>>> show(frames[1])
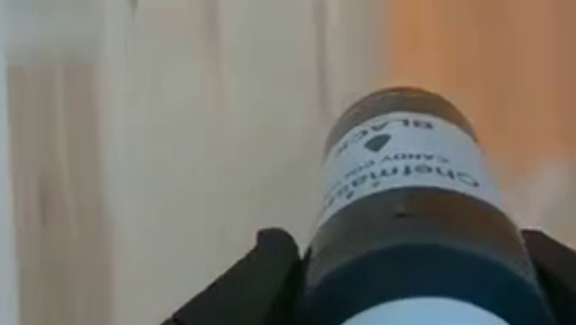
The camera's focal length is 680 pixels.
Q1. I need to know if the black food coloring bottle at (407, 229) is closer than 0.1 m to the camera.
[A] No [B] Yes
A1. [B]

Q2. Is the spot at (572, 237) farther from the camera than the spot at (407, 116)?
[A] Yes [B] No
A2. [A]

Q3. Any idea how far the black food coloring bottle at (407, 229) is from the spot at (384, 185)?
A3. 0.012 m

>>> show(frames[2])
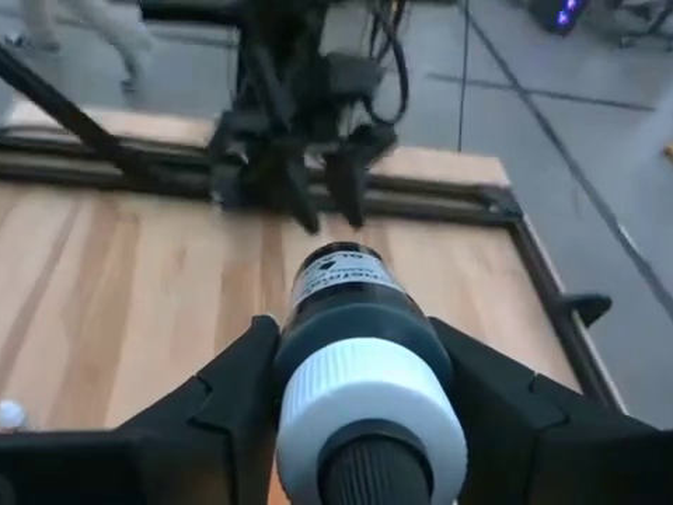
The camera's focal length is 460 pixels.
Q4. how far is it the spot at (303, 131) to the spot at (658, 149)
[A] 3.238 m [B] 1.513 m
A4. [A]

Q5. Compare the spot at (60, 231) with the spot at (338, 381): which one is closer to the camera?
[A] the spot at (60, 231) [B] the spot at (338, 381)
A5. [B]

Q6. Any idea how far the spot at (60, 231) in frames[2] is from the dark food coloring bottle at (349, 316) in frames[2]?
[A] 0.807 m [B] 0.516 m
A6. [B]

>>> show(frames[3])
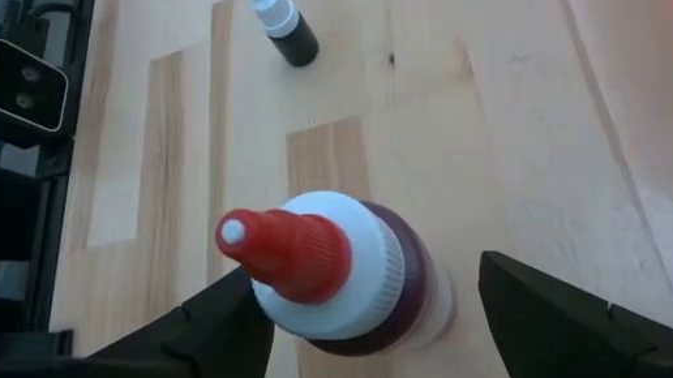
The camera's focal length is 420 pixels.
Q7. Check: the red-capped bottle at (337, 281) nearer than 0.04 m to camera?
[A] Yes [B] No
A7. [B]

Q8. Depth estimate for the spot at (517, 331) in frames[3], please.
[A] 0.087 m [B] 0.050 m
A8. [A]

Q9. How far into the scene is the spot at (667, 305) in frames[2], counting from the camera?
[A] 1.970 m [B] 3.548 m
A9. [A]

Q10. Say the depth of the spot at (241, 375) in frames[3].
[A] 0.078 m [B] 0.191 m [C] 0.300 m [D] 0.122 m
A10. [A]

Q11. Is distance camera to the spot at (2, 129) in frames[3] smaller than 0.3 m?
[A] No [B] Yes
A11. [B]

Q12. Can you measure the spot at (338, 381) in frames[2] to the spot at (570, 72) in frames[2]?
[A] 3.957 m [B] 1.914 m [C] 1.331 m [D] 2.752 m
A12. [A]

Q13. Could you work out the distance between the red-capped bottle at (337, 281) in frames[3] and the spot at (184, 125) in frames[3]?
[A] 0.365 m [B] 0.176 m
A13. [B]

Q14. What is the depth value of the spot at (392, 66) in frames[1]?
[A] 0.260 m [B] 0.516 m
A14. [A]

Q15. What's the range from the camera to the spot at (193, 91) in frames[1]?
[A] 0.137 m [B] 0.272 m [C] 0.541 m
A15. [B]

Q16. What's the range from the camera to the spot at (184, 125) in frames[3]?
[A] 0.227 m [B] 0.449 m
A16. [A]

